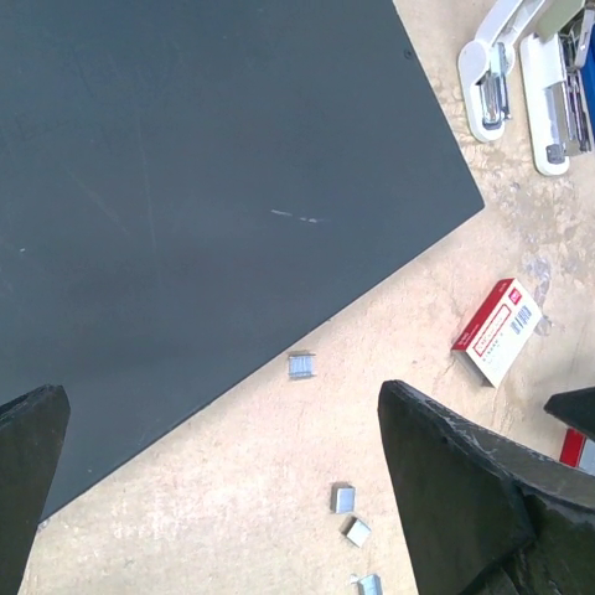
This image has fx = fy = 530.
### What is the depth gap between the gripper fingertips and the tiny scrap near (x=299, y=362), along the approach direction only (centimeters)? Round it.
10 cm

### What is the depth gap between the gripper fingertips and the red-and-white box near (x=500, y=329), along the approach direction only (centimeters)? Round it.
15 cm

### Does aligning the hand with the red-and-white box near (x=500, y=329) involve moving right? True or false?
true

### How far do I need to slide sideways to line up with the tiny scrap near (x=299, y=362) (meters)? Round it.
right: 0.04 m

